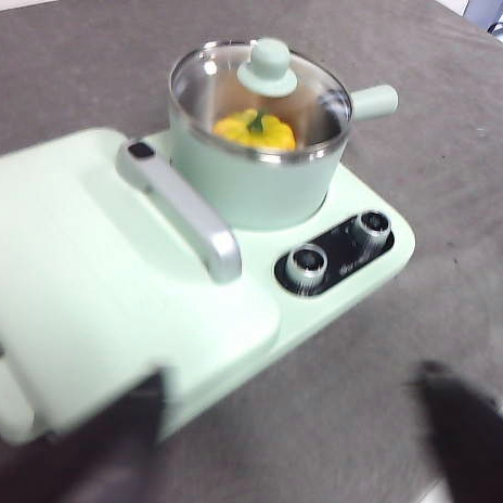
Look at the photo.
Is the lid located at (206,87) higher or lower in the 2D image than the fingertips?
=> higher
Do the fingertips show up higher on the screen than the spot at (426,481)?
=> yes
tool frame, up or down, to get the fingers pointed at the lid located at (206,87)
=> up
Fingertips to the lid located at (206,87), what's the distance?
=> ~36.0 centimeters
